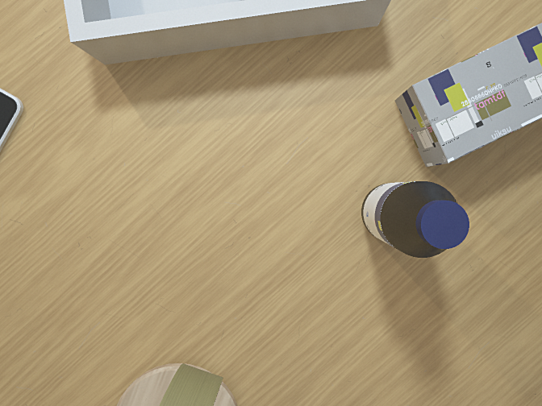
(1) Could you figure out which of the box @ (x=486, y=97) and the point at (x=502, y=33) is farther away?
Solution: The point at (x=502, y=33)
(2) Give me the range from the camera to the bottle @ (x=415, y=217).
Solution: 32.9 centimeters
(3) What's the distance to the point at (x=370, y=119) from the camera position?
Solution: 48.5 centimeters
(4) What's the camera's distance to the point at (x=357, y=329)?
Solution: 49.1 centimeters
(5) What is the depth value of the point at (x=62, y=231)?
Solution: 50.0 centimeters
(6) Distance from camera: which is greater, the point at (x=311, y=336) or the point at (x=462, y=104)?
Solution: The point at (x=311, y=336)
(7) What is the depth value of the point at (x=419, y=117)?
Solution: 43.0 centimeters
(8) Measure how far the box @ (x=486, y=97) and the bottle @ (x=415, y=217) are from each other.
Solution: 14.9 centimeters
